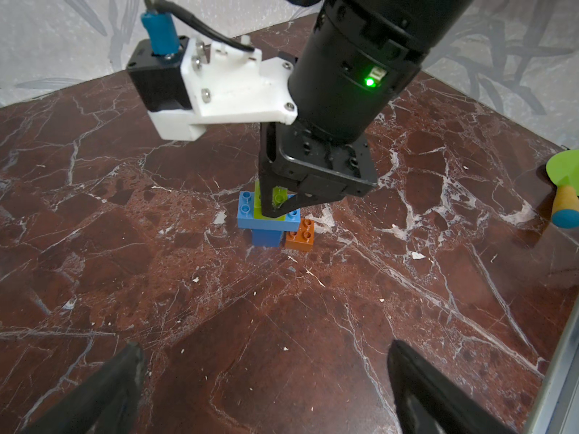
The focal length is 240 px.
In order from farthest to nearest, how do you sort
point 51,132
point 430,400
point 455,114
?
point 455,114
point 51,132
point 430,400

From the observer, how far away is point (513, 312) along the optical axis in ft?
0.98

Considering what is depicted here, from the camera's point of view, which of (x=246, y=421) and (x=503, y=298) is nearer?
(x=246, y=421)

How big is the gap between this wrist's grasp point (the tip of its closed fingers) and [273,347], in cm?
15.8

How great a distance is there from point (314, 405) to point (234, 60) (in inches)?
10.16

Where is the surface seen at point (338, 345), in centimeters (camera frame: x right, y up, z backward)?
(4.7, -12.0, -24.9)

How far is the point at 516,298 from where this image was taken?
1.012 feet

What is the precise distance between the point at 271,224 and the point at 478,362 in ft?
0.80

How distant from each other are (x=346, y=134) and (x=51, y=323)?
0.997 feet

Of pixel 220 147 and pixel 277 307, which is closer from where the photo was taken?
pixel 277 307

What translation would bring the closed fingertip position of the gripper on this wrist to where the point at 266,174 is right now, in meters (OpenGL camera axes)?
(-0.006, 0.075, -0.061)

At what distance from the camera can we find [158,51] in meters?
0.12

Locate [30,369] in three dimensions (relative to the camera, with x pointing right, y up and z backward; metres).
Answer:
(-0.228, -0.126, -0.193)

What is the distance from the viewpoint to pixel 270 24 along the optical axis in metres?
0.64

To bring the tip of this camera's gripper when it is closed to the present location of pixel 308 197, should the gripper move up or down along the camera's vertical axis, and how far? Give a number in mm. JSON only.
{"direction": "up", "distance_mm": 65}

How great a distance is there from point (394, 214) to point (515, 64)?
1.532 ft

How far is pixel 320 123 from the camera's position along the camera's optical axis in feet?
0.47

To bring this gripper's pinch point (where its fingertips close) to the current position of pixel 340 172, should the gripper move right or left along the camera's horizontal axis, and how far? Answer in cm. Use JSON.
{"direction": "right", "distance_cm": 3.8}

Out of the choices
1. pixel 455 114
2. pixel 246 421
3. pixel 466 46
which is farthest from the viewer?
pixel 466 46

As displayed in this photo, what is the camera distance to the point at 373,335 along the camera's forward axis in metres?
0.26

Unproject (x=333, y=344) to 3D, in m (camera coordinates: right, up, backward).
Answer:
(0.042, -0.118, -0.248)

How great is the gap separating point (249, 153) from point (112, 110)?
9.45 inches

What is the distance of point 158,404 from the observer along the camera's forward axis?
7.81 inches

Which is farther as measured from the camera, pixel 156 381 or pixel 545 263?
pixel 545 263

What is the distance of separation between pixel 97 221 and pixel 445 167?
1.645 ft

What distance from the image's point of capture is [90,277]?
9.40 inches

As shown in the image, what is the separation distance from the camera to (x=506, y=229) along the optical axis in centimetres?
36.2
